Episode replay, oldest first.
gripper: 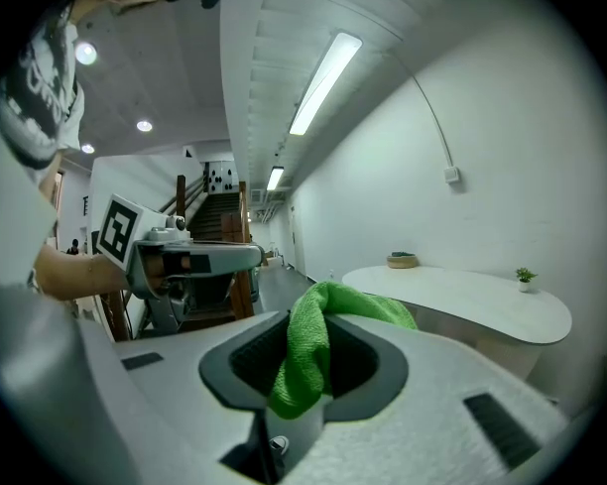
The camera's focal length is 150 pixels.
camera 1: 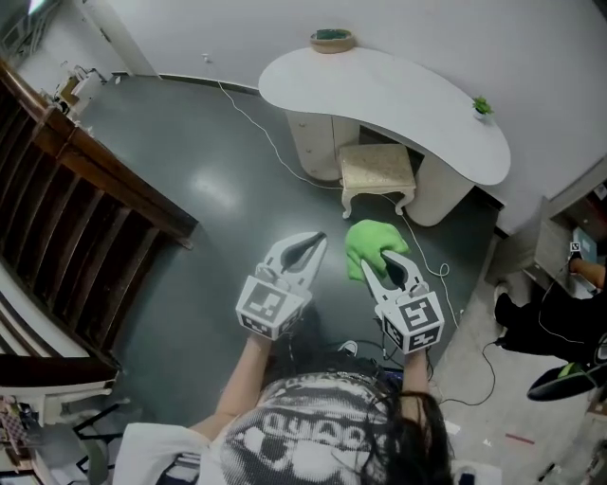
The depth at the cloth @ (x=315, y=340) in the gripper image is 0.08 meters.
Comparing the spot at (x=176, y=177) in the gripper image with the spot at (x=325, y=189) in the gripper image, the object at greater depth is the spot at (x=176, y=177) in the gripper image.
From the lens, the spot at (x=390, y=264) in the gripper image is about 1.04 meters away.
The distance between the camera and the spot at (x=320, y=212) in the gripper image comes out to 2.52 meters.
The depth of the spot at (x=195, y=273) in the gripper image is 0.13 meters.
